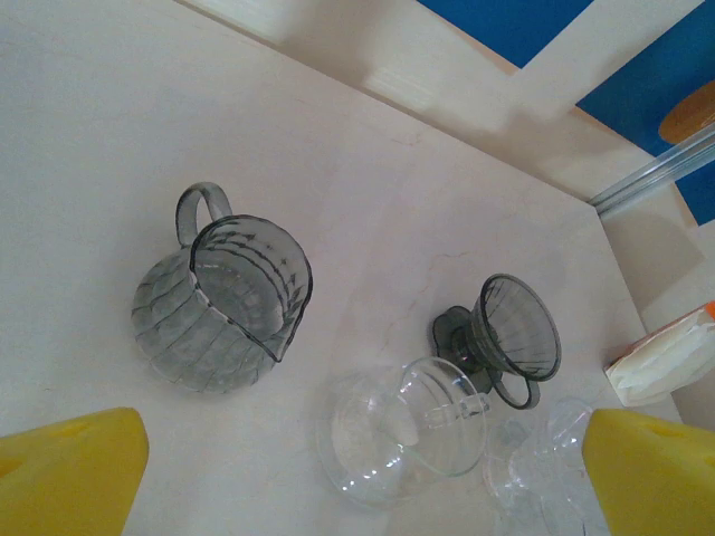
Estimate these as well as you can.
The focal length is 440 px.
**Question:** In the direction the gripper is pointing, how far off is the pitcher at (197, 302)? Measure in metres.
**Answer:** About 0.143 metres along the axis.

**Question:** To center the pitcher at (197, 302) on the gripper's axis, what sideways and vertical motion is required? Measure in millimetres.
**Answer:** It's 93 millimetres left and 52 millimetres down in the gripper's frame.

